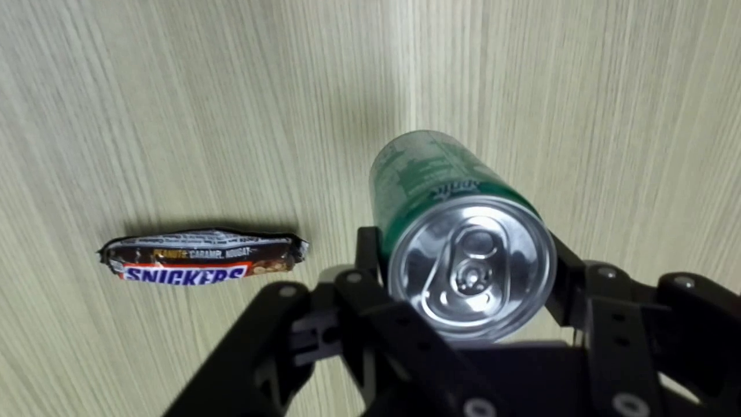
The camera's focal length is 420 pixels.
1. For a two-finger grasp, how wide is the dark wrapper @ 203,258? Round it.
4 centimetres
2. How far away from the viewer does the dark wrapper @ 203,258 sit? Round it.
28 centimetres
